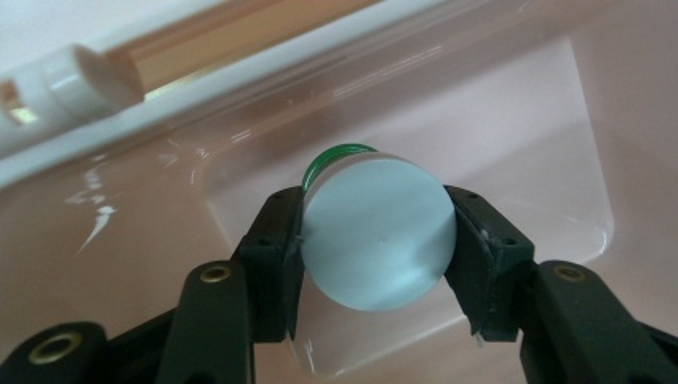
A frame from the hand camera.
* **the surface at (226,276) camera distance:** 7 centimetres
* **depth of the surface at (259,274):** 7 centimetres
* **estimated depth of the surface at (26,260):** 17 centimetres
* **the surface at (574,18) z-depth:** 17 centimetres
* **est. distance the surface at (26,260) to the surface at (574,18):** 30 centimetres
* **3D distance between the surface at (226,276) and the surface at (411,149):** 13 centimetres
